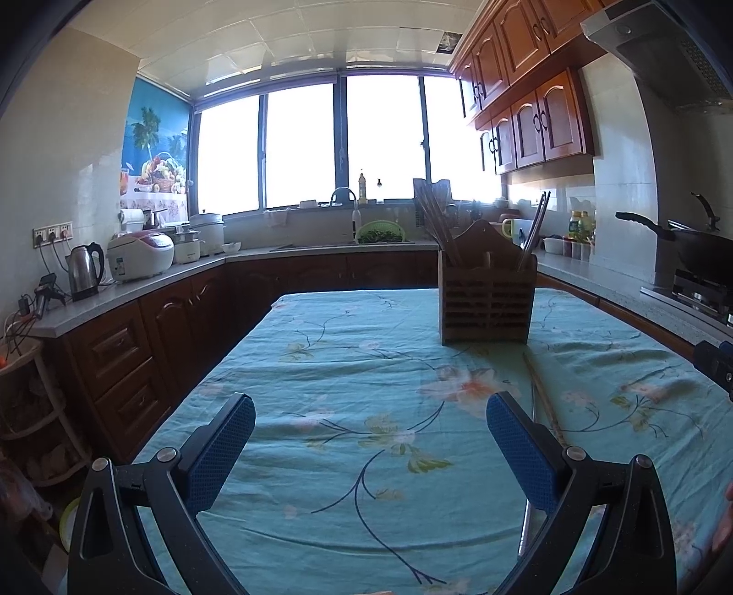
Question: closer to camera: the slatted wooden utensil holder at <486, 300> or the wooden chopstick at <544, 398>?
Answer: The wooden chopstick, I think.

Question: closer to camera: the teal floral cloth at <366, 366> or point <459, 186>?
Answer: The teal floral cloth at <366, 366>, I think.

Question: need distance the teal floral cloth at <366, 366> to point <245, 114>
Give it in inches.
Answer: It's about 94 in.

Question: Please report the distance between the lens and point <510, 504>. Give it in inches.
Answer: About 6 in.

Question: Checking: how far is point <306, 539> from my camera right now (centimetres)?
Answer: Close to 14 cm.

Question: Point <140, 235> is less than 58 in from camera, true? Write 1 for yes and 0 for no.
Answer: 1

